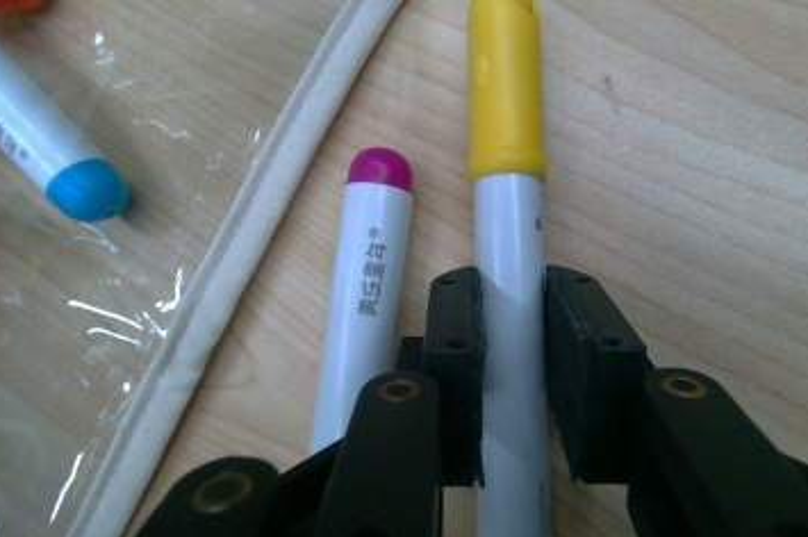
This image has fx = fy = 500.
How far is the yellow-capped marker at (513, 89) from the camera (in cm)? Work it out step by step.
True size ~ 1.3 cm
Edges: (470, 89), (540, 89)
Size in pixels = 540 - 470 = 70 px
Distance from the camera = focal length * true size / size in pixels = 500 * 1.3 / 70 = 9.3 cm
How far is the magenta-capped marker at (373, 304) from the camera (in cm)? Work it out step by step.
True size ~ 1.4 cm
Edges: (331, 299), (398, 308)
Size in pixels = sqrt((398 - 331)**2 + (308 - 299)**2) = 68 px
Distance from the camera = focal length * true size / size in pixels = 500 * 1.4 / 68 = 10.3 cm
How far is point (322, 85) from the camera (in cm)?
11.7
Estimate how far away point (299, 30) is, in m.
0.125
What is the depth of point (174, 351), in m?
0.115
